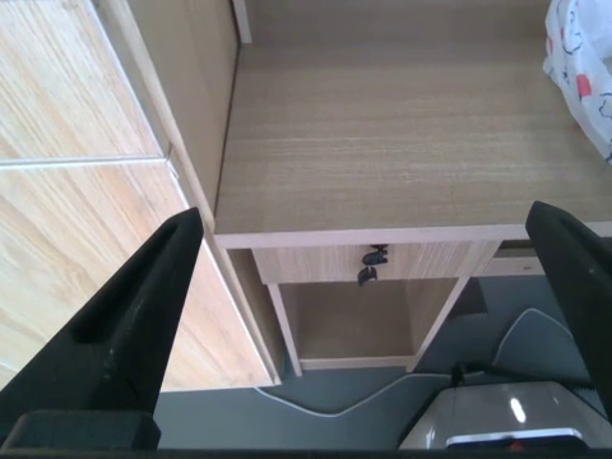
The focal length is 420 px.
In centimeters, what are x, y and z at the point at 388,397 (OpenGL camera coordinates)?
(19.9, -40.6, -100.6)

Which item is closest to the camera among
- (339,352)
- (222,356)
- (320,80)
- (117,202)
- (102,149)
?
(102,149)

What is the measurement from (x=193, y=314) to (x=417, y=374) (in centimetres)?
65.6

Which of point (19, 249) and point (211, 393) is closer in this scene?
point (19, 249)

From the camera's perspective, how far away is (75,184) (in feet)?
1.190

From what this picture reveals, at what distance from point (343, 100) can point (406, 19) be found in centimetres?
21.5

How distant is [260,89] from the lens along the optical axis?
553mm

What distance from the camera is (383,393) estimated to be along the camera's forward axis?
101.1 centimetres

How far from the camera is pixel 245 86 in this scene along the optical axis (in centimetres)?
55.9

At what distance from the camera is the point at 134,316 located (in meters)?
0.089

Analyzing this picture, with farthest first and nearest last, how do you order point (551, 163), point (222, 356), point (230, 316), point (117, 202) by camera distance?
point (222, 356), point (230, 316), point (551, 163), point (117, 202)

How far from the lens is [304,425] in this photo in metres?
0.982

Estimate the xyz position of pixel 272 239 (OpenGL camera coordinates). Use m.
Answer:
(-0.034, -0.011, -0.439)

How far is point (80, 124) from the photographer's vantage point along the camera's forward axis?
1.014 feet

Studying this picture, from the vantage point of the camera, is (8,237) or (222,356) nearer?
(8,237)

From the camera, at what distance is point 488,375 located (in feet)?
3.337

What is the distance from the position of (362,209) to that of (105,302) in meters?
0.366

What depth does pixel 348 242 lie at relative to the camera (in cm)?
44.1

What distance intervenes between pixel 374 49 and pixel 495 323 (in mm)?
807

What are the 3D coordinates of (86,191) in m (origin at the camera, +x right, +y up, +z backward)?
(-0.188, 0.032, -0.371)

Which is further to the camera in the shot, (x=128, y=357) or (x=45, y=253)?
(x=45, y=253)

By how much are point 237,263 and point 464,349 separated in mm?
767

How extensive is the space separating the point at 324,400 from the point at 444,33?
2.686 feet
